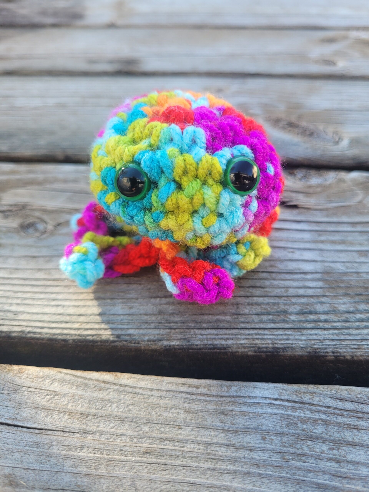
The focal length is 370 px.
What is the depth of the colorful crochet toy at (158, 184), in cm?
16.9
